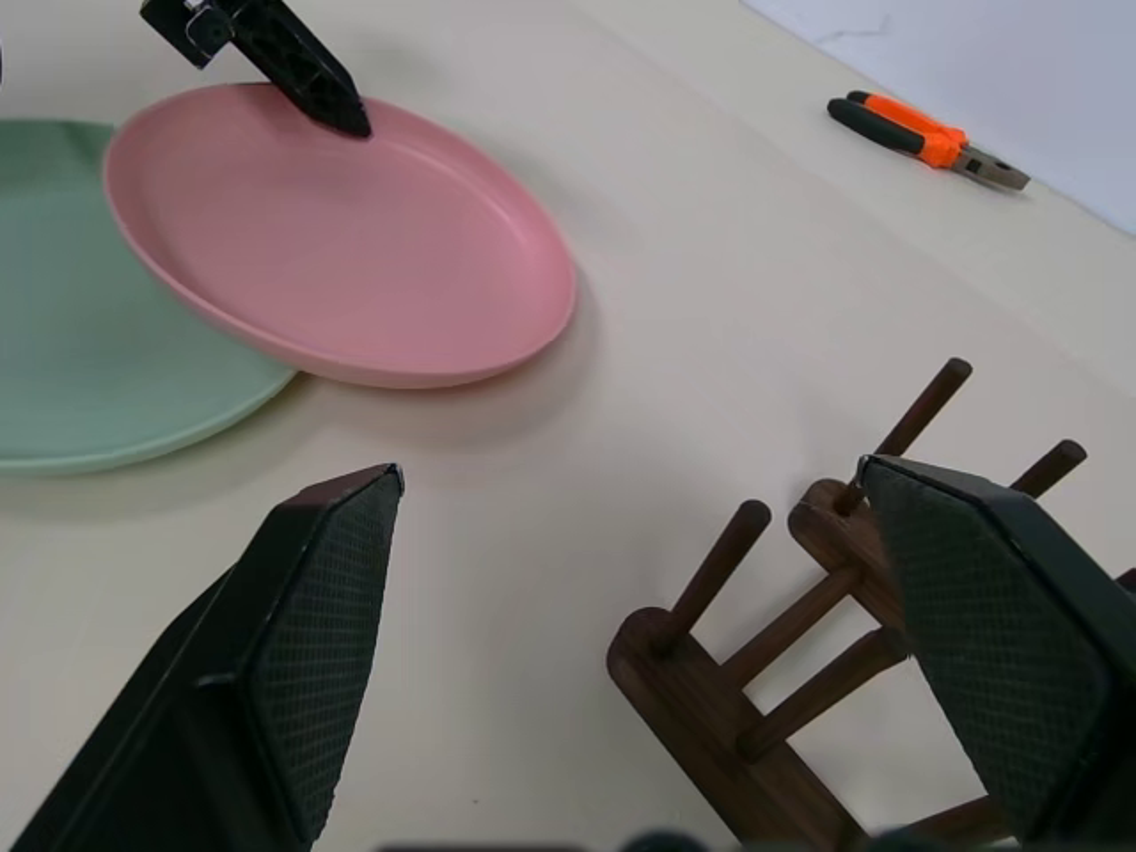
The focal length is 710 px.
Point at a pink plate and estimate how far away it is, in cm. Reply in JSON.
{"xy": [384, 261], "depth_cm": 32.0}
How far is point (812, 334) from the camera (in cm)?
36.1
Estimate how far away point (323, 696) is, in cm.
7.4
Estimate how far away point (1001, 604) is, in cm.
7.3
